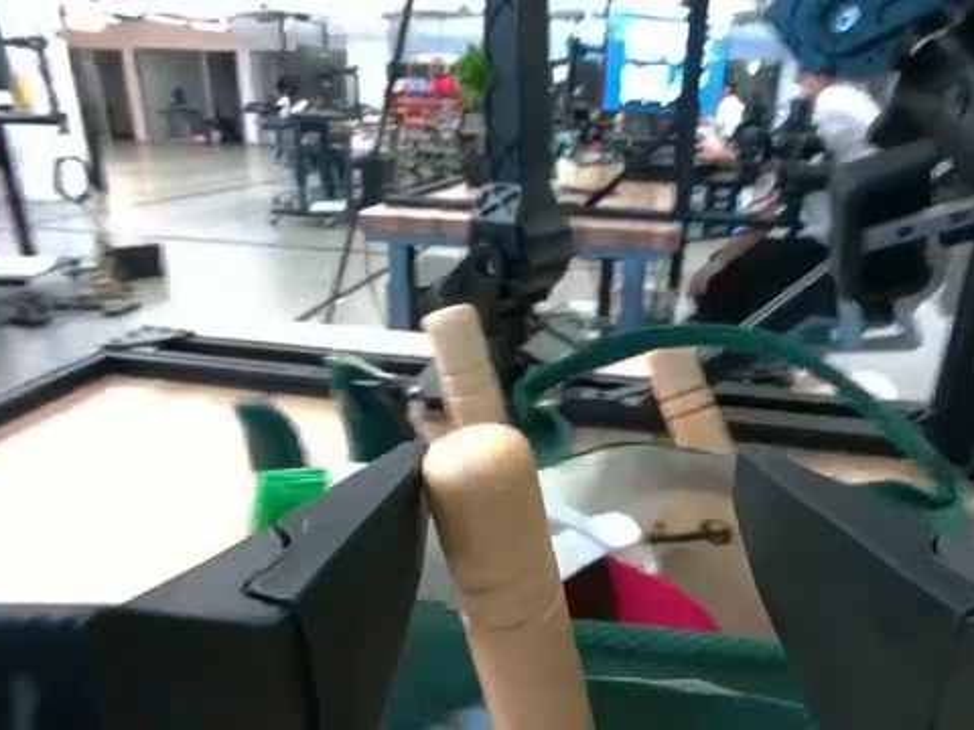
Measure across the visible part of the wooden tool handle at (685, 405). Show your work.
Actual size ≈ 2.1 cm
Edges: (662, 415), (713, 394)
Size in pixels = √((713 - 662)² + (415 - 394)²) = 55 px
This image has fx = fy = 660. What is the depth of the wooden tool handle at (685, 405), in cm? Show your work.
Depth = focal length × actual size / size in pixels = 660 × 2.1 / 55 = 25.2 cm
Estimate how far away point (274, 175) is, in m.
5.121
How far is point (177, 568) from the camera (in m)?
0.372
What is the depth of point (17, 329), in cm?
310.3
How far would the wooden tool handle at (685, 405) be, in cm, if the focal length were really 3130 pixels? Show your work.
Depth = focal length × actual size / size in pixels = 3130 × 2.1 / 55 = 119.5 cm
